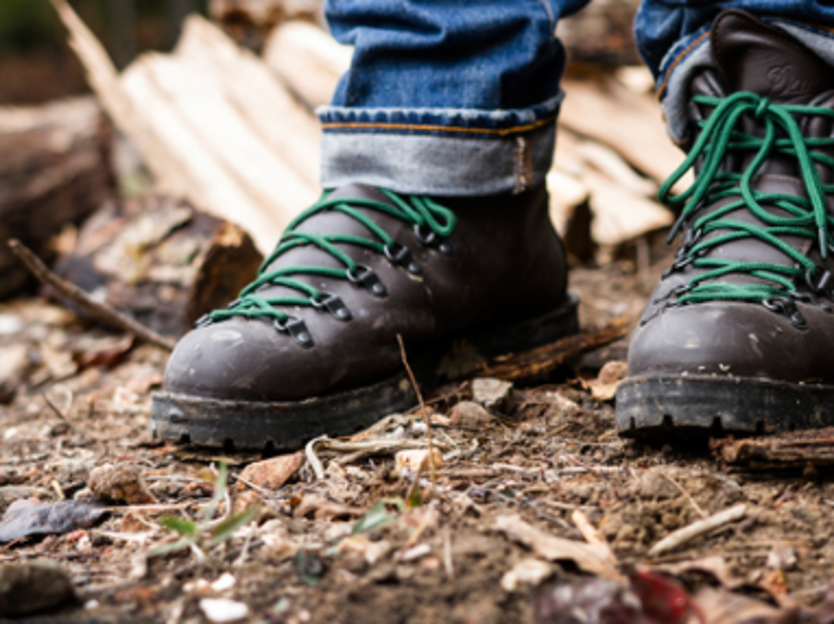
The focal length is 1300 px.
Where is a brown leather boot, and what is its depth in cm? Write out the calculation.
Pixel: (773, 256)
Edges: (747, 430), (808, 51)
Apparent size = sqrt((808 - 747)^2 + (430 - 51)^2) = 384 px
Real size: about 16.0 cm
Depth = focal length * real size / apparent size = 1300 * 16.0 / 384 = 54.2 cm
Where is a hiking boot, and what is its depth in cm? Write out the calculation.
Pixel: (367, 317)
Edges: (153, 413), (555, 234)
Apparent size = sqrt((555 - 153)^2 + (413 - 234)^2) = 440 px
Real size: about 19.3 cm
Depth = focal length * real size / apparent size = 1300 * 19.3 / 440 = 57.0 cm
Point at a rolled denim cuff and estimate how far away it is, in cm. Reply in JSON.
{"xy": [828, 44], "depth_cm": 54.3}
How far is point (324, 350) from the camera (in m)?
0.55
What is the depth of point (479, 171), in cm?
58.3
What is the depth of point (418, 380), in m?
0.60
